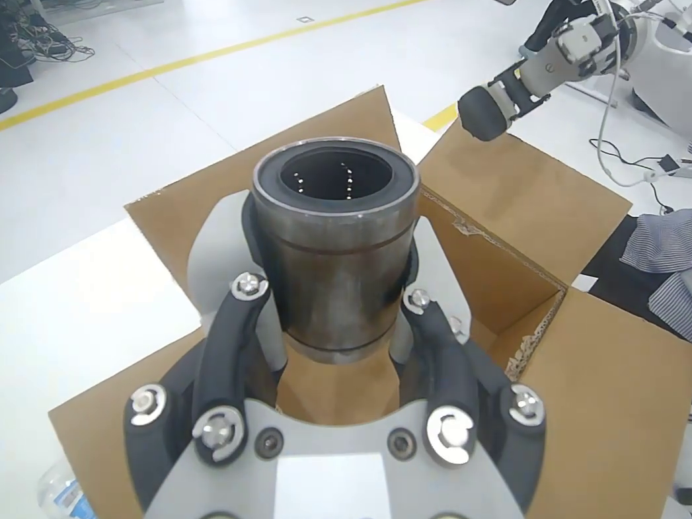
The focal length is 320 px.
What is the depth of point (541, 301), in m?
0.36
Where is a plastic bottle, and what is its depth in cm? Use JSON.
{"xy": [68, 508], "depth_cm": 26.3}
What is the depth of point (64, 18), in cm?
242.8
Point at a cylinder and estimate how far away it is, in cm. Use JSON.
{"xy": [335, 250], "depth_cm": 8.7}
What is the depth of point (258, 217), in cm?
9.6
